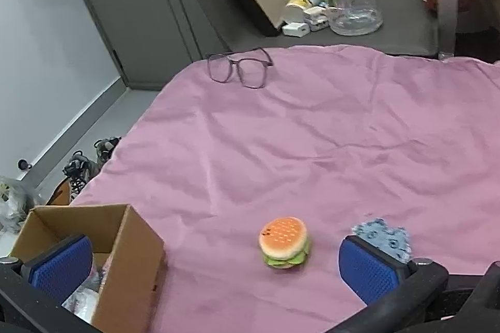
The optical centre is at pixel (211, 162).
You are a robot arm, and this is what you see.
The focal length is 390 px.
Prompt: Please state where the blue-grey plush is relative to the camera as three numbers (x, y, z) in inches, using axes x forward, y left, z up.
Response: (13.5, -6.5, -3.5)

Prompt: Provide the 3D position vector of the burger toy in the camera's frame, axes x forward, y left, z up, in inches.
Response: (14.6, -2.7, -3.9)

